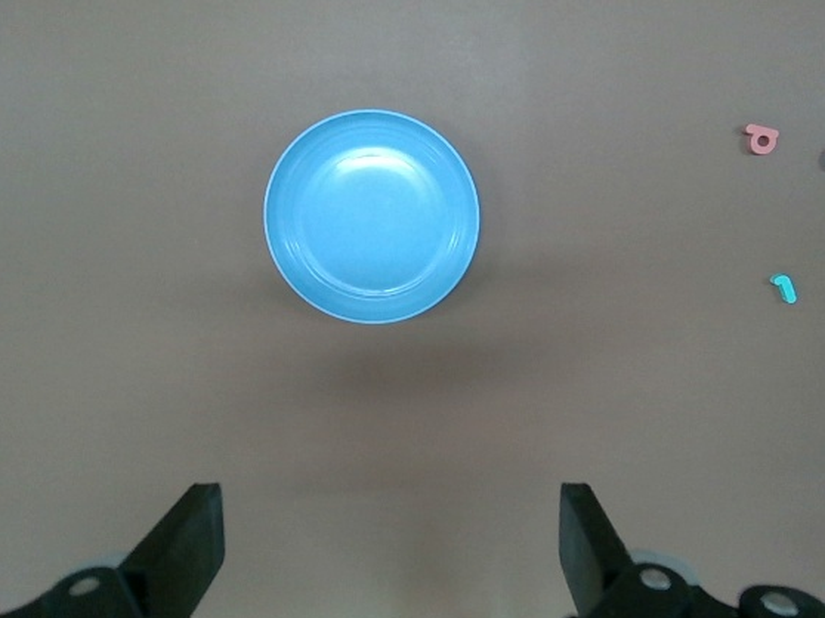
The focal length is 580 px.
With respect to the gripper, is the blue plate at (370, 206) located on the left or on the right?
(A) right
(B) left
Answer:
B
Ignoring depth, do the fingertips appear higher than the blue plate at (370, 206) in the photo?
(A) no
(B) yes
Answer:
A
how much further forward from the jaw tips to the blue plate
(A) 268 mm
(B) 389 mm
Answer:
B
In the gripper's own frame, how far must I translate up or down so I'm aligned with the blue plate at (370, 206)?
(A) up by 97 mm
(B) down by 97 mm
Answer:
A
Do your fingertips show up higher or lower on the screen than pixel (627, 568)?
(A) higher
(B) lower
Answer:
A
